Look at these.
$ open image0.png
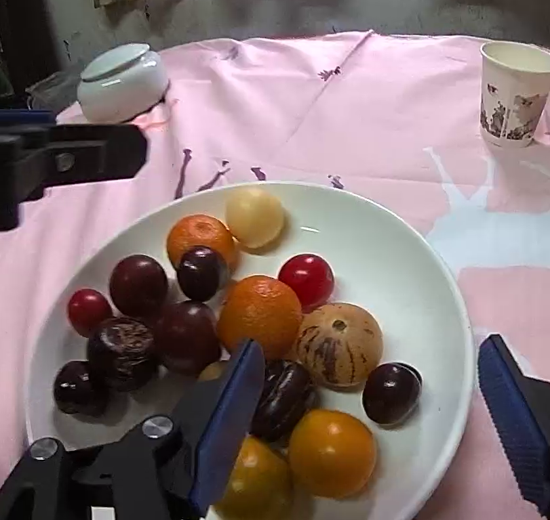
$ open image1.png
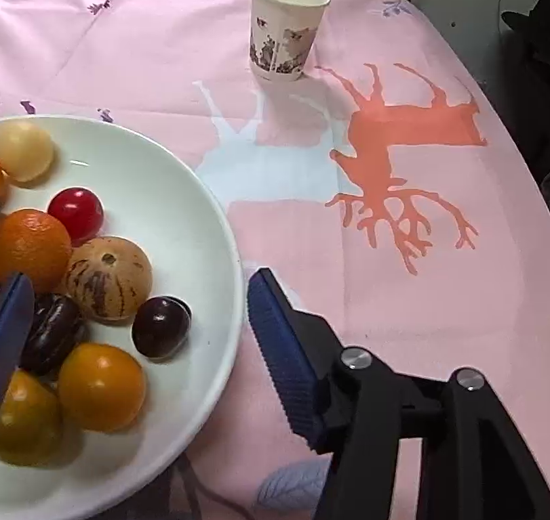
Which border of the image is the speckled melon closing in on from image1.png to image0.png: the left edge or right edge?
Right edge.

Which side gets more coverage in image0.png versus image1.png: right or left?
Left.

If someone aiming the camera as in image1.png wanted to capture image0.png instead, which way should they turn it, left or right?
Left.

